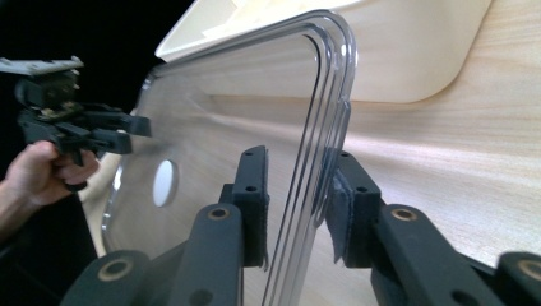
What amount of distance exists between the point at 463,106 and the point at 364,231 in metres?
0.11

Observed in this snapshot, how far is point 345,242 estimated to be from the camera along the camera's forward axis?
79 millimetres

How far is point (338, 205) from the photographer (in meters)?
0.08

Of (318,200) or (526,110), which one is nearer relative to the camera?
(318,200)

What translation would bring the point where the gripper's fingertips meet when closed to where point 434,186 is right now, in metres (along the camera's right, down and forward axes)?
(0.069, 0.007, 0.017)

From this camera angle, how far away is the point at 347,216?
3.02 inches

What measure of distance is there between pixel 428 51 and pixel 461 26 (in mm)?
25

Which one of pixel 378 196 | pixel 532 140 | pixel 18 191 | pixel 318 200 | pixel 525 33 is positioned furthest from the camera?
pixel 18 191

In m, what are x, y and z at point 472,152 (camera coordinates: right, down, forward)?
(0.094, -0.001, 0.127)

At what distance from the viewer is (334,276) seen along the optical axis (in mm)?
136

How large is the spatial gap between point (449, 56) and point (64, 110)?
1.260ft

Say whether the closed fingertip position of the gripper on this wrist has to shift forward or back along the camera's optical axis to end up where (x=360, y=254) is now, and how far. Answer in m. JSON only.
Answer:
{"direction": "back", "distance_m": 0.034}

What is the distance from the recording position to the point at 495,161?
12.0cm

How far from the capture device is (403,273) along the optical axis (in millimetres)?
57

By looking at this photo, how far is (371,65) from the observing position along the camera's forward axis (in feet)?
0.47

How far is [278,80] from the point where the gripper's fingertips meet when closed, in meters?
0.12

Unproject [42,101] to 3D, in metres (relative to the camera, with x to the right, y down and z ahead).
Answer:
(-0.253, -0.059, 0.307)

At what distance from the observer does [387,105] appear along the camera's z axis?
0.17 metres

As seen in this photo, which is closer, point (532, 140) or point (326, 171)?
point (326, 171)

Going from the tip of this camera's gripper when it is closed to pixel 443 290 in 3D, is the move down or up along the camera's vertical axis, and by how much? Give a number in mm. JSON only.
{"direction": "down", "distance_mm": 16}

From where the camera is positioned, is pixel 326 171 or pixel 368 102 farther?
pixel 368 102

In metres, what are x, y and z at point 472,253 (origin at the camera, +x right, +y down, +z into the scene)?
(0.080, 0.039, 0.108)

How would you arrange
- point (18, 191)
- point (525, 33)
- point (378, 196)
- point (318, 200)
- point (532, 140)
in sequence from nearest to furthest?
point (378, 196)
point (318, 200)
point (532, 140)
point (525, 33)
point (18, 191)

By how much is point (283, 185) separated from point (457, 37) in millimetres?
124

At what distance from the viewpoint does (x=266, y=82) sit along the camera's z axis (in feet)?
0.74

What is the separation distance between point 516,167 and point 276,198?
12.1 cm

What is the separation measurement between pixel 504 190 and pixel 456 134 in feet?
0.11
